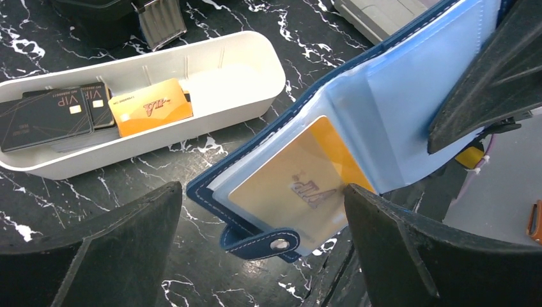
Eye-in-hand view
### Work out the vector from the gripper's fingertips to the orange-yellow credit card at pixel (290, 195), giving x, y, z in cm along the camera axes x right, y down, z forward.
[1.4, 0.0, -2.2]

